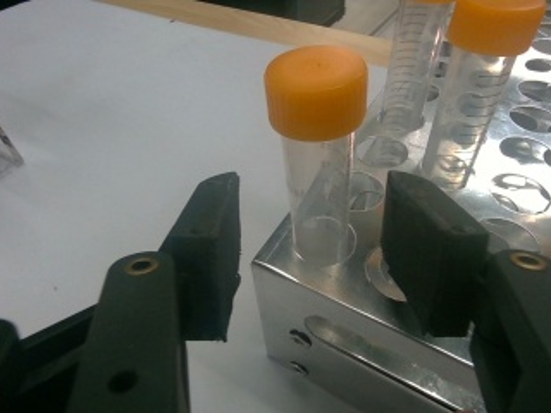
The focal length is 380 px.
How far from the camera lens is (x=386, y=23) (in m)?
2.052

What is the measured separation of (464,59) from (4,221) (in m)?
0.247

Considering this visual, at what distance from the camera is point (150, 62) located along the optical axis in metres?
0.346

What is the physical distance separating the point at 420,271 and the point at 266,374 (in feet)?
0.338

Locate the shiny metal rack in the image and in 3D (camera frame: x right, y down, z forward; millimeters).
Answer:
[526,172], at (86, -11, 125)

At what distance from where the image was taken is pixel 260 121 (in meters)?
0.277

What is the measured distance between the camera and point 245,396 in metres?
0.151

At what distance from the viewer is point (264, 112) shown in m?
0.285

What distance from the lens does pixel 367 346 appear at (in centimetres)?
11.4

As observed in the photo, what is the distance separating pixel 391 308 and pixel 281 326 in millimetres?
45

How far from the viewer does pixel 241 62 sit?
33.9 cm

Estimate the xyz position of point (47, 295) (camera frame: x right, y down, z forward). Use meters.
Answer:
(-0.112, 0.044, 0.187)

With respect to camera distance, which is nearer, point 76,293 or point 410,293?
point 410,293

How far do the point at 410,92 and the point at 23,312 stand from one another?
199 millimetres

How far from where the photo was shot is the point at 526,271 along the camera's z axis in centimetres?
6.5

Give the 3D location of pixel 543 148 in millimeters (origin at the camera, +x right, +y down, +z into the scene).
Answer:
(98, -21, 133)

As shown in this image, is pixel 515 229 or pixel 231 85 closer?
pixel 515 229

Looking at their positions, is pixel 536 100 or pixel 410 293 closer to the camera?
pixel 410 293
